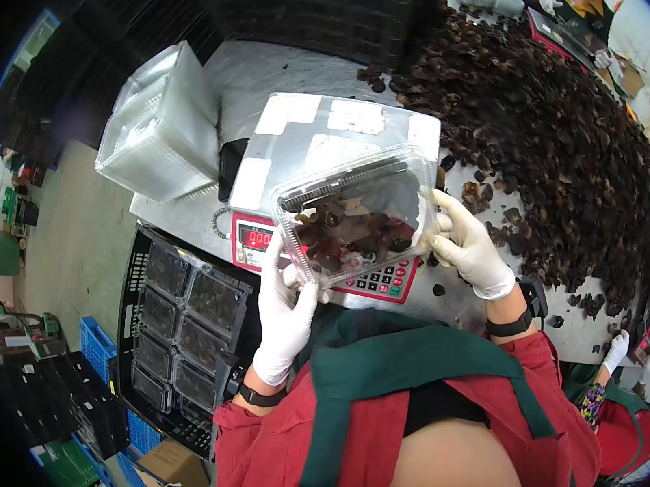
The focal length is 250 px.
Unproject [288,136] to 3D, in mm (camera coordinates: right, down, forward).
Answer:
(-59, -164, 357)

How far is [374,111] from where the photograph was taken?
0.345 meters

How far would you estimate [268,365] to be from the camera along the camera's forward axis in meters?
0.277

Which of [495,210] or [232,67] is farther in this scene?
[232,67]

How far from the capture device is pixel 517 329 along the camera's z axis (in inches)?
9.87

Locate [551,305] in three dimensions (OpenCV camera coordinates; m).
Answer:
(0.514, 0.149, 0.381)

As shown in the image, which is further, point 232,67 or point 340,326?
point 232,67

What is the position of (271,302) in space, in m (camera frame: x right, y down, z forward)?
(-0.059, 0.065, 0.266)

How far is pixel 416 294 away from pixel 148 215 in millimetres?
632

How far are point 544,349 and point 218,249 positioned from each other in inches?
23.37

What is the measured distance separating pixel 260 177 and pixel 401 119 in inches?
9.11

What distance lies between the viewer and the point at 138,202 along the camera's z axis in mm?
516

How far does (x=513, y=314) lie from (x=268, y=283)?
0.313m

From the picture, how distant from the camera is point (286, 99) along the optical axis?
366 millimetres

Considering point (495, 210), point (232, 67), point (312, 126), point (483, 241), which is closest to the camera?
point (483, 241)

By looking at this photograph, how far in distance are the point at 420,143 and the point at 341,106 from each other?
0.449 ft

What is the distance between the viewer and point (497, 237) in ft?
1.286

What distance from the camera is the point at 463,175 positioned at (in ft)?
1.404

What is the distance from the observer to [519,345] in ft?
0.799

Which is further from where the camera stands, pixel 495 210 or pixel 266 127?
pixel 495 210

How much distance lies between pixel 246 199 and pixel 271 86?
1.127ft

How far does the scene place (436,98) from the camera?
438mm

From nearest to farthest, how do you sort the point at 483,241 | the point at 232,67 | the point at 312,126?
the point at 483,241
the point at 312,126
the point at 232,67
